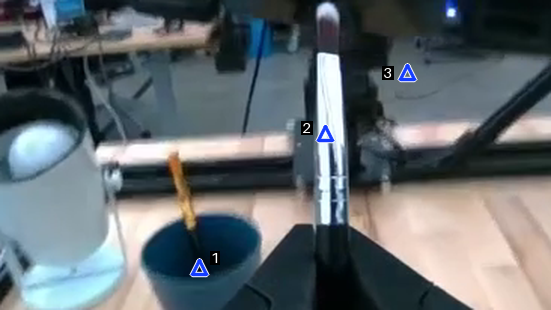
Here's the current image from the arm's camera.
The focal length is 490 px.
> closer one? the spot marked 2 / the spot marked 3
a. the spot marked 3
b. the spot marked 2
b
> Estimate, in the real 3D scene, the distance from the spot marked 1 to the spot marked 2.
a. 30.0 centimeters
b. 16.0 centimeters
a
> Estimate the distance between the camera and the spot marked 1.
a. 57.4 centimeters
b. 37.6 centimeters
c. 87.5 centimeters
b
